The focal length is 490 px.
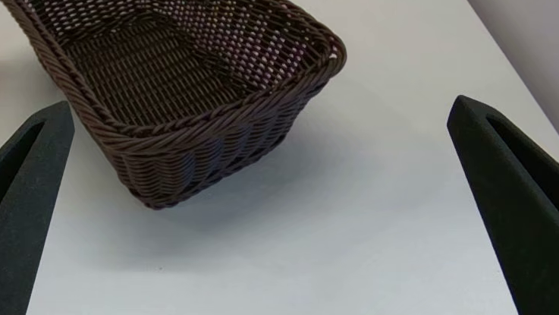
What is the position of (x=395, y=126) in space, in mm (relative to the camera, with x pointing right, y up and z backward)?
(103, 29, -461)

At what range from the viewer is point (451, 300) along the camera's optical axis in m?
0.340

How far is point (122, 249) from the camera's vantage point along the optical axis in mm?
340

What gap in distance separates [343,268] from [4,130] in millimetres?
313

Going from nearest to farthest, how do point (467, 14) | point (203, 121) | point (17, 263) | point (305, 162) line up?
1. point (17, 263)
2. point (203, 121)
3. point (305, 162)
4. point (467, 14)

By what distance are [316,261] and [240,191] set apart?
8.2cm

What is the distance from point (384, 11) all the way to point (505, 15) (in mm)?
138

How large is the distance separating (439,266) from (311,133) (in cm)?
15.2

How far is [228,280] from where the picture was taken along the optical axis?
333mm

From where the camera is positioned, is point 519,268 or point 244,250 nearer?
point 519,268

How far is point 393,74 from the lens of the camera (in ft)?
1.706

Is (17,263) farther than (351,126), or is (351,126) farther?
(351,126)

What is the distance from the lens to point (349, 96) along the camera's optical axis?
1.598ft

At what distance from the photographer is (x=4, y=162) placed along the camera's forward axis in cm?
9.1

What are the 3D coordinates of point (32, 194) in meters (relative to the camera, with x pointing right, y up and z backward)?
(-0.048, -0.007, -0.091)

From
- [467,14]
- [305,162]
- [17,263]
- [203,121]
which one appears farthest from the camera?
[467,14]

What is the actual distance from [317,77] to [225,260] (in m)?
0.142

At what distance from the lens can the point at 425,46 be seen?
1.848 feet

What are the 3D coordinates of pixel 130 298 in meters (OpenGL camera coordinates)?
(-0.098, -0.092, -0.315)

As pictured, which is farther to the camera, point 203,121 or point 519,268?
point 203,121

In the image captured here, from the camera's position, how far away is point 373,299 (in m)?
0.334

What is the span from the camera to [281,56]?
0.416 metres

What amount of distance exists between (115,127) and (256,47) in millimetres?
184
